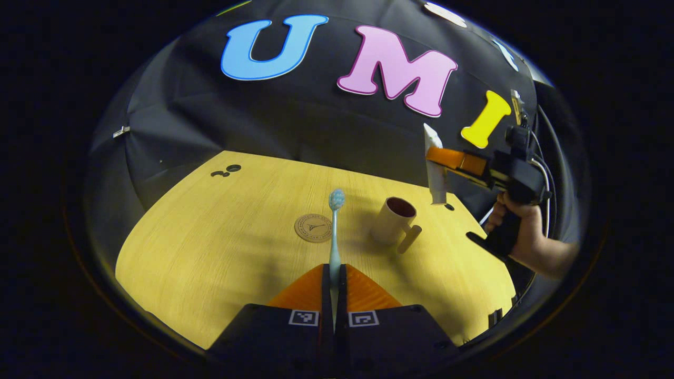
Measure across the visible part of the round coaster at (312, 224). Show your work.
Real span: about 8.2 cm
Edge pixels: (295, 228), (331, 228)
Apparent span = 331 - 295 = 36 px
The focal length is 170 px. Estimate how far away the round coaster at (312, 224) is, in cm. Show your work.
Depth = focal length * real span / apparent span = 170 * 8.2 / 36 = 38.7 cm
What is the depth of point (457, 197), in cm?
70.1
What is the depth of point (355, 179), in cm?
60.8
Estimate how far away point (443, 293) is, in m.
0.25
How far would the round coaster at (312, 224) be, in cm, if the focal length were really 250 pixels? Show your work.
Depth = focal length * real span / apparent span = 250 * 8.2 / 36 = 56.9 cm
